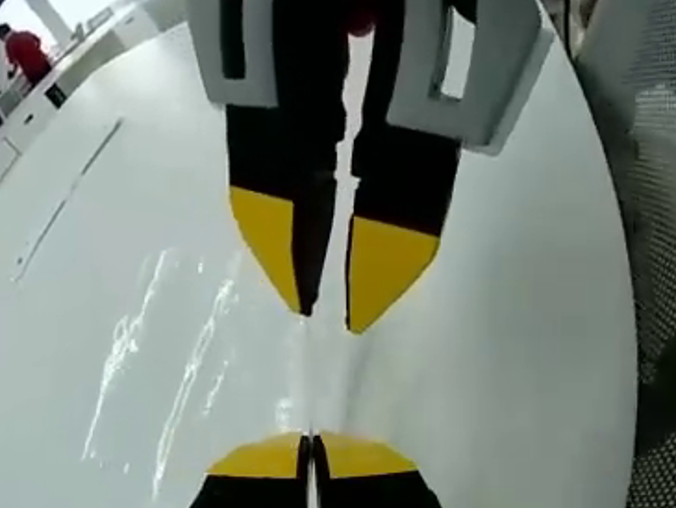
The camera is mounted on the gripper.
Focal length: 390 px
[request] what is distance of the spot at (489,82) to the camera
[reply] ~2.7 in
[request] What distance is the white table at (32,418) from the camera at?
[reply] ~9.0 in
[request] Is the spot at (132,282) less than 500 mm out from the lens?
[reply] yep
